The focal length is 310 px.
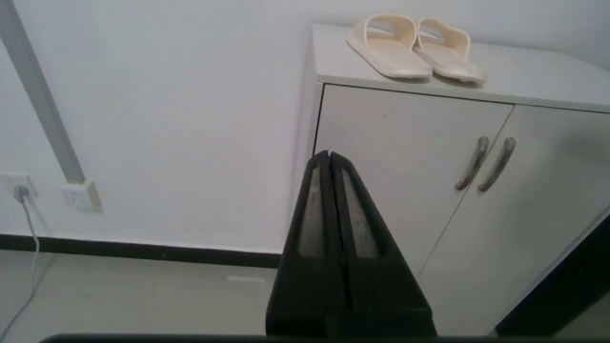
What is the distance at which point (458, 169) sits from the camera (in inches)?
19.44

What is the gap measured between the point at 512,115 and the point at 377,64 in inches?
8.48

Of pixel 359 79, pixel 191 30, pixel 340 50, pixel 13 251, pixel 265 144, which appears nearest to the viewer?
pixel 359 79

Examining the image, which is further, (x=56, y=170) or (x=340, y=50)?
(x=56, y=170)

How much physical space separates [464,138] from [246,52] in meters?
0.478

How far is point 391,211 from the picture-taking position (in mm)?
542

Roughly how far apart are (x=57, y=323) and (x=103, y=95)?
0.678m

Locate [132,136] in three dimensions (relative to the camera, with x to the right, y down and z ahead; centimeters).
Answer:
(-43.3, -9.8, 78.0)

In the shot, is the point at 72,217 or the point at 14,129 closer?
the point at 14,129

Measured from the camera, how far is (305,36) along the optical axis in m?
0.658

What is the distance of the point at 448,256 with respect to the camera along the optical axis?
630 mm

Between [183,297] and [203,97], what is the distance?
0.637m

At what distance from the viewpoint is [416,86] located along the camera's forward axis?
1.339ft

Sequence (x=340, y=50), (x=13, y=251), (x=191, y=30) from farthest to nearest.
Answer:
1. (x=13, y=251)
2. (x=191, y=30)
3. (x=340, y=50)

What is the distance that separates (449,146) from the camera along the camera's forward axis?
46.7cm

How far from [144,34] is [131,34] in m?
0.028

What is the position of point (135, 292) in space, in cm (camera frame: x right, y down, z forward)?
(-52.5, 37.1, 95.9)

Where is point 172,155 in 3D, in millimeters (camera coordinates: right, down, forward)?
(-344, -51, 815)

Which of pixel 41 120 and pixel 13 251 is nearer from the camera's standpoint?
pixel 41 120

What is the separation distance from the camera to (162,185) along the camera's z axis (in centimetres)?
87.0

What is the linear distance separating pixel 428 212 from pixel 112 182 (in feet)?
2.695

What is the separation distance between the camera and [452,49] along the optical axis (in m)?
0.501

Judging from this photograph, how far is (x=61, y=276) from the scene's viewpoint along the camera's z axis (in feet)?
3.159
